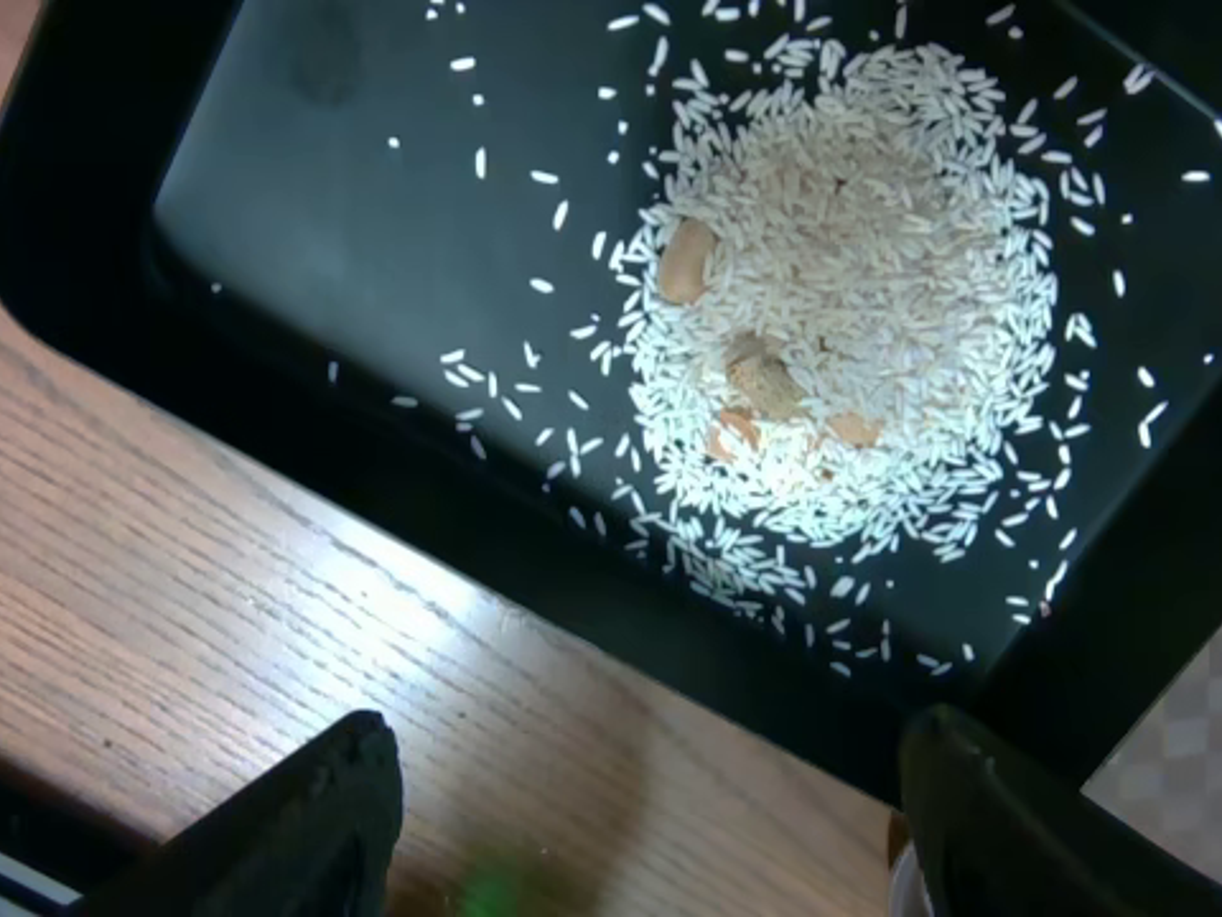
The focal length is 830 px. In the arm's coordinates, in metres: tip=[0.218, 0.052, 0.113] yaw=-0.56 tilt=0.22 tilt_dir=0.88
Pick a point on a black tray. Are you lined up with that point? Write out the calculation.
Black tray: at (273, 314)
Going straight down, the gripper lands at: (627, 480)
Error right in the picture ≈ -0.088 m
Error up in the picture ≈ 0.042 m
Picture right, in the arm's axes = (cos(yaw), sin(yaw)) = (cos(-0.56), sin(-0.56)) = (0.847, -0.531)
Picture up, in the arm's axes = (-sin(yaw), cos(yaw)) = (0.531, 0.847)
Move = error right × picture right + error up × picture up = -0.088 × (0.847, -0.531) + 0.042 × (0.531, 0.847) = (-0.052, 0.082) m
New position = tip + move = (0.218, 0.052) + (-0.052, 0.082) = (0.166, 0.134) m
Length of the move = √((-0.052)² + 0.082²) = 0.097 m
Lined up (within 0.02 m)? 0.097 ≥ 0.02, so no
